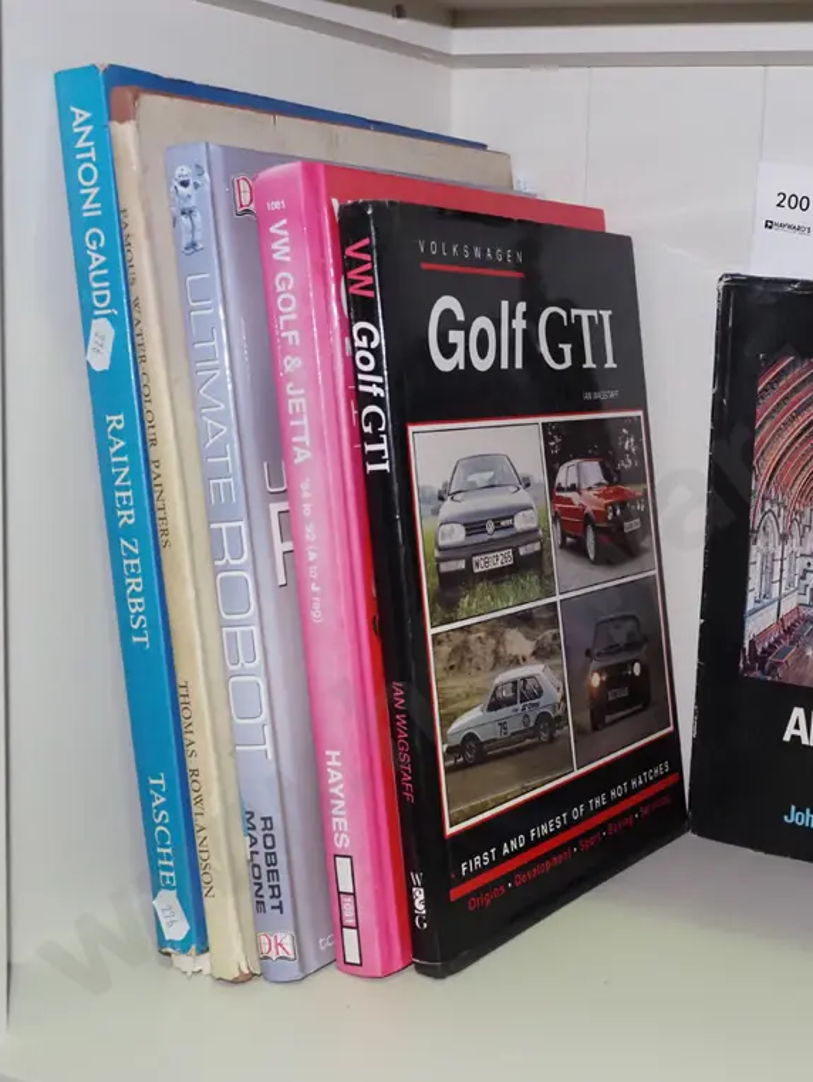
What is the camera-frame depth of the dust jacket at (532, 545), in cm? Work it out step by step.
Edges: (432, 204), (503, 942)
Actual span across the line of sight: about 28.9 cm
Span in the image = sqrt((503 - 432)^2 + (942 - 204)^2) = 741 px
Focal length: about 1600 px
Depth = focal length * actual span / span in the image = 1600 * 28.9 / 741 = 62.4 cm
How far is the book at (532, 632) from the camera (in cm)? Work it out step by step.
Edges: (415, 204), (493, 950)
Actual span across the line of sight: about 29.3 cm
Span in the image = sqrt((493 - 415)^2 + (950 - 204)^2) = 750 px
Depth = focal length * actual span / span in the image = 1600 * 29.3 / 750 = 62.5 cm
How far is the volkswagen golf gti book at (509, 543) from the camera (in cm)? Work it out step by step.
Edges: (401, 203), (472, 963)
Actual span across the line of sight: about 29.8 cm
Span in the image = sqrt((472 - 401)^2 + (963 - 203)^2) = 763 px
Depth = focal length * actual span / span in the image = 1600 * 29.8 / 763 = 62.5 cm
